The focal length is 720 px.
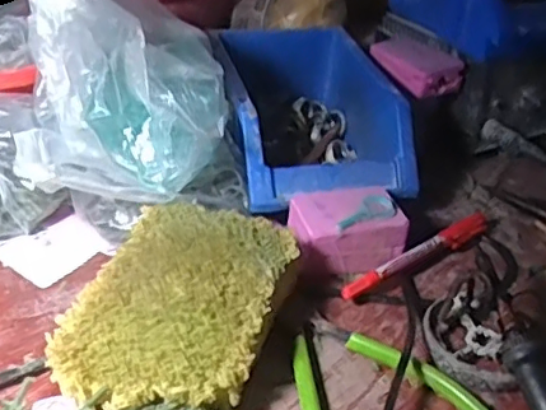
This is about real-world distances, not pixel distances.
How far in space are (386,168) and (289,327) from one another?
0.493 feet

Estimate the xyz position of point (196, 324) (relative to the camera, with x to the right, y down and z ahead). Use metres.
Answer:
(-0.039, 0.060, 0.362)

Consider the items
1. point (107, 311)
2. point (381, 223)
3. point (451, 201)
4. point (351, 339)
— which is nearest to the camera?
point (107, 311)

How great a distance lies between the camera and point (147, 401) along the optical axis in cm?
34.3

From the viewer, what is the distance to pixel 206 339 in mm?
358

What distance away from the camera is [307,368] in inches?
15.14

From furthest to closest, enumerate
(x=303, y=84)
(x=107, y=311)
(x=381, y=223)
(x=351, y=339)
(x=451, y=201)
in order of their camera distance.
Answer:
(x=303, y=84) > (x=451, y=201) > (x=381, y=223) > (x=351, y=339) > (x=107, y=311)

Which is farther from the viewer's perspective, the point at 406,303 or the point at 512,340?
the point at 406,303

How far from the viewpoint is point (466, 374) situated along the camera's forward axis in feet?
1.289

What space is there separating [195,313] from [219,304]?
1.3 centimetres

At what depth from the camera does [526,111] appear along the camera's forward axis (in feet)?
1.928

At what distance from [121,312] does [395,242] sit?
0.609ft

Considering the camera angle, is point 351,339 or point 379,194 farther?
point 379,194

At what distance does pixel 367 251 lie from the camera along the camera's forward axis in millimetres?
460

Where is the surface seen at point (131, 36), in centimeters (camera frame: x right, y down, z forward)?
(-8.3, -9.9, 42.2)

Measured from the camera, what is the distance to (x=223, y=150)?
0.474m

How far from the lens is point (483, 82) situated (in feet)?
1.816

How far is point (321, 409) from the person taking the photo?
36.8 cm

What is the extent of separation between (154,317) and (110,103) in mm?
132

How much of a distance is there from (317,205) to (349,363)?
0.108 meters

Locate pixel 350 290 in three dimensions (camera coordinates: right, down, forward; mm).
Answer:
(47, 52, 435)

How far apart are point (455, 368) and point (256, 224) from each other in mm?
139
